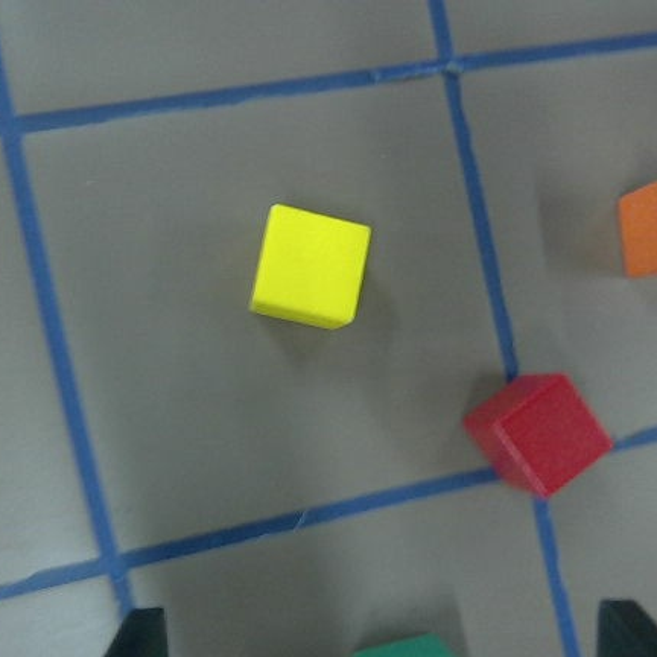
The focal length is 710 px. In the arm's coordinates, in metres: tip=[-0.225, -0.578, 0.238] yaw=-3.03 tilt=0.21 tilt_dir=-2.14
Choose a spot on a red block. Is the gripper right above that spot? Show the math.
Red block: at (539, 434)
Spot straight below the gripper: (292, 494)
Offset right in the picture ~ 0.122 m
Offset up in the picture ~ 0.032 m
Picture right, in the arm's axes = (cos(yaw), sin(yaw)) = (cos(-3.03), sin(-3.03)) = (-0.994, -0.111)
Picture up, in the arm's axes = (-sin(yaw), cos(yaw)) = (0.111, -0.994)
Move = offset right * picture right + offset up * picture up = 0.122 * (-0.994, -0.111) + 0.032 * (0.111, -0.994) = (-0.118, -0.045) m
Target = tip + move = (-0.225, -0.578) + (-0.118, -0.045) = (-0.343, -0.623) m
Distance to move = sqrt((-0.118)**2 + (-0.045)**2) = 0.126 m
Lined up (within 0.02 m)? 0.126 >= 0.02, so no
